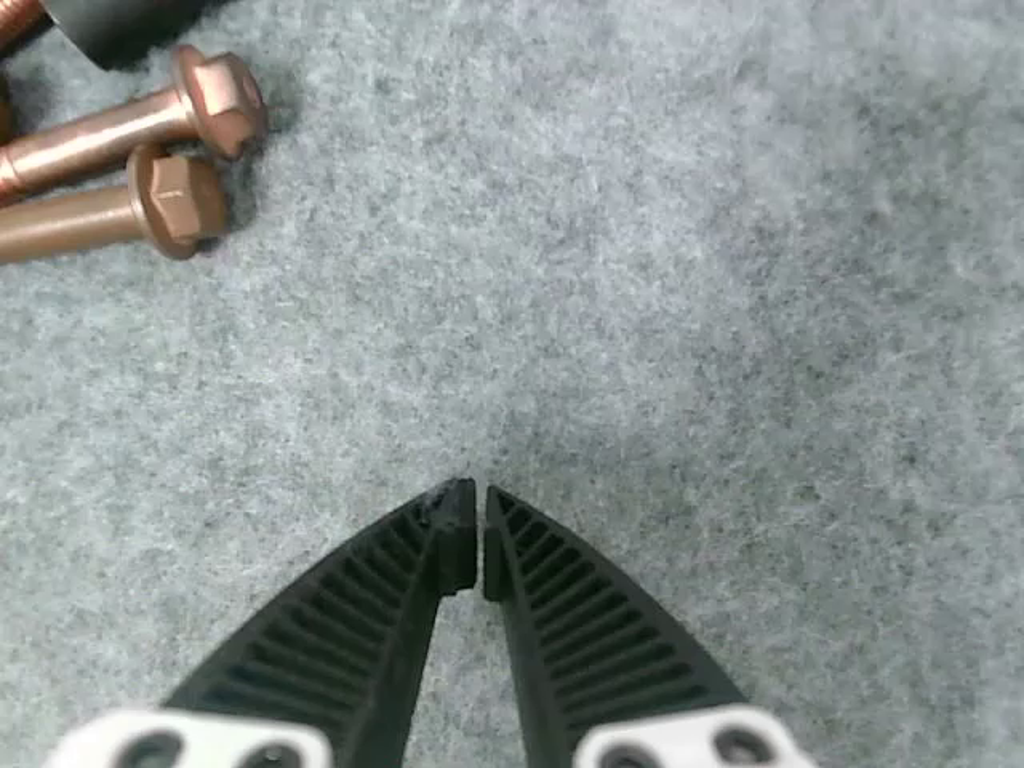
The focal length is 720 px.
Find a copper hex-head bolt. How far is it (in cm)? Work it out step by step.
Location: (212, 104)
Edges: (19, 138), (259, 91)
Span in the image = √((259 - 19)² + (138 - 91)²) = 245 px
Physical span ≈ 4.6 cm
Distance = focal length · physical span / span in the image = 720 · 4.6 / 245 = 13.5 cm
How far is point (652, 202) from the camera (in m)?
0.141
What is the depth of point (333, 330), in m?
0.139
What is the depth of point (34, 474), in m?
0.137
